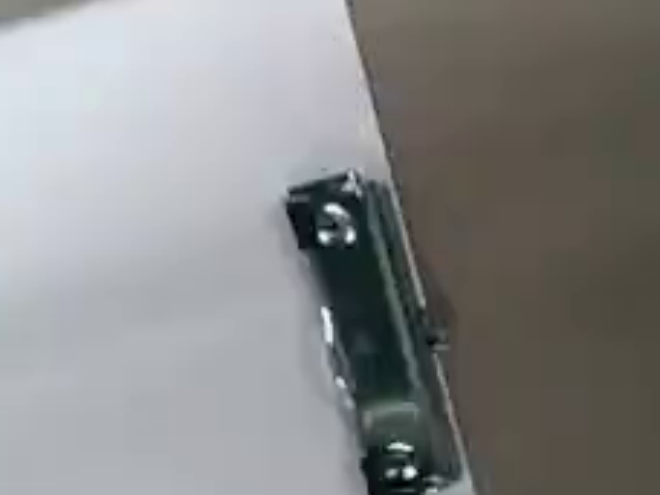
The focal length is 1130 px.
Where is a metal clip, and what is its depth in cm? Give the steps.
Location: (371, 337)
Edges: (332, 350), (432, 321)
Size in pixels = √((432 − 332)² + (350 − 321)²) = 104 px
Real size ≈ 2.9 cm
Depth = focal length × real size / size in pixels = 1130 × 2.9 / 104 = 31.5 cm
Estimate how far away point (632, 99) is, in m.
0.298
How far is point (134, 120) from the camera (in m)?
0.307
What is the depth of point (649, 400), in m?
0.319
